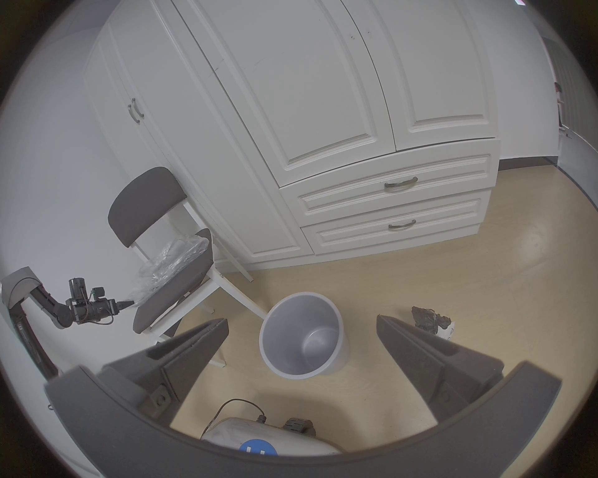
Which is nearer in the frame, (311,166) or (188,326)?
(311,166)

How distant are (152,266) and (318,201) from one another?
2.372 feet

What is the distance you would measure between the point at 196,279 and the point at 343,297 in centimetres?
54.6

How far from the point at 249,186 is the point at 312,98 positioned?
364 mm

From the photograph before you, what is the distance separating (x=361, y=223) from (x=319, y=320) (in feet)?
1.280

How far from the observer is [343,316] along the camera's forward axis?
0.579 meters

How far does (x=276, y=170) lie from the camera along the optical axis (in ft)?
1.688

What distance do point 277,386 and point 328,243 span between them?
24.16 inches

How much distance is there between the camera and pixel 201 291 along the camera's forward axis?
428 mm

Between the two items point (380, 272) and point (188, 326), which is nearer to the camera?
point (380, 272)

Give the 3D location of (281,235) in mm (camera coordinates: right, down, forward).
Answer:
(-78, -18, 731)

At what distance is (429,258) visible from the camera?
1.879 ft

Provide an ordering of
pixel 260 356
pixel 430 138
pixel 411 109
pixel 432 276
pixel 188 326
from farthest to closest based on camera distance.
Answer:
pixel 188 326 → pixel 260 356 → pixel 432 276 → pixel 430 138 → pixel 411 109

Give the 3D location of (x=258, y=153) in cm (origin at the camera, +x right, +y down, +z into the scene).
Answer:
(-13.0, -28.0, 48.0)

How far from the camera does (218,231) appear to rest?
792 mm

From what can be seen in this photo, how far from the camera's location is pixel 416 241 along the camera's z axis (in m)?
0.614

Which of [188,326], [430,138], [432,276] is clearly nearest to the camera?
[430,138]

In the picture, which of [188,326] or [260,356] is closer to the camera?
[260,356]

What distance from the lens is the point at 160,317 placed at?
38.7 centimetres

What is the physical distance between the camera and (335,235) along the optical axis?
668 mm

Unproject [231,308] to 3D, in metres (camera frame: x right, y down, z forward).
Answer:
(-0.384, 0.396, 0.844)

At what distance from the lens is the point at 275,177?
53.3 centimetres

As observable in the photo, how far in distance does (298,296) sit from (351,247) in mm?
370
